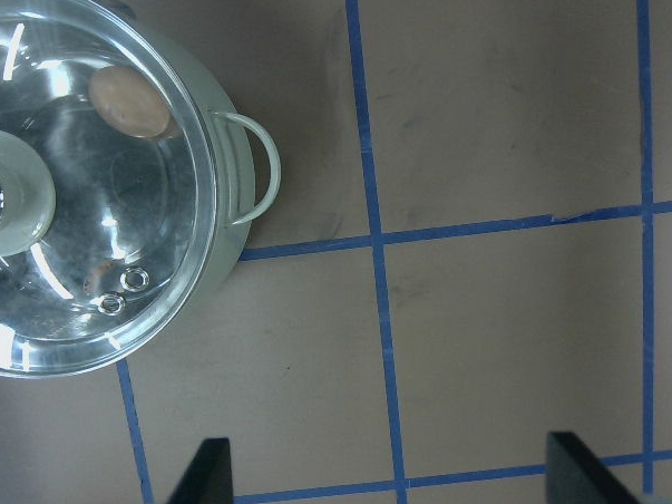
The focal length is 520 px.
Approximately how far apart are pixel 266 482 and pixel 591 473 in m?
0.431

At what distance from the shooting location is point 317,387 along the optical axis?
18.75 inches

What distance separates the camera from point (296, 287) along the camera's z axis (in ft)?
1.510

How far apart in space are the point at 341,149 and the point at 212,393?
25.2cm

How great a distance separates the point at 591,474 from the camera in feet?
0.389

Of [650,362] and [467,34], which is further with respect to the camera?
[650,362]

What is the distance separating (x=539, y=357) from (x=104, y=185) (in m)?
0.399

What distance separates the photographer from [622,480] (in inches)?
19.03

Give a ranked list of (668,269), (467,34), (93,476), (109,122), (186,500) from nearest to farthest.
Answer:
1. (186,500)
2. (109,122)
3. (467,34)
4. (668,269)
5. (93,476)

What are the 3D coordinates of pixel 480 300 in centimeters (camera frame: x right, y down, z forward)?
(13.0, 4.3, 45.7)

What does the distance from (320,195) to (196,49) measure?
0.514 feet

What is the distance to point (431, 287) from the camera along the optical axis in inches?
17.98

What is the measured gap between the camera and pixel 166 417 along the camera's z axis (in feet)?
1.595

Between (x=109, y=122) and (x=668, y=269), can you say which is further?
(x=668, y=269)

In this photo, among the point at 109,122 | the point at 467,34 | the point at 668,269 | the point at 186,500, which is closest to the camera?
the point at 186,500

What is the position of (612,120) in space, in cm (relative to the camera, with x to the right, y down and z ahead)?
(23.3, -11.0, 42.6)

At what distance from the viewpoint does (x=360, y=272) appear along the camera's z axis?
45.6 cm

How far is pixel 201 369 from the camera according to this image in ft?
1.564

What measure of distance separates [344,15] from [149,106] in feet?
0.568

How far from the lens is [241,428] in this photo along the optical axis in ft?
1.595

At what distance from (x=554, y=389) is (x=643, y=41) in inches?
12.17

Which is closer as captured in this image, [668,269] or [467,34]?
[467,34]

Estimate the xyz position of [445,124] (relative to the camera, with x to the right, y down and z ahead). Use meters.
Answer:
(0.092, -0.108, 0.432)
